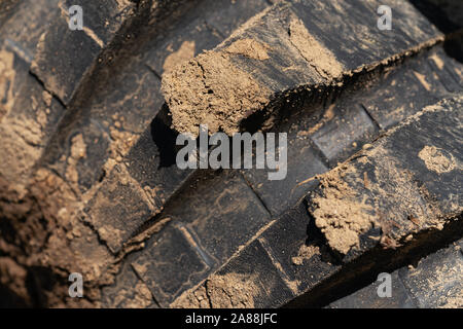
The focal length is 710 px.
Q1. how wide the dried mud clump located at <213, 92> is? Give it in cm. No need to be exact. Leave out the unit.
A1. 3

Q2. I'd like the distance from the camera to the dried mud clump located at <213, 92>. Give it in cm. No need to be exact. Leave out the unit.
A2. 25

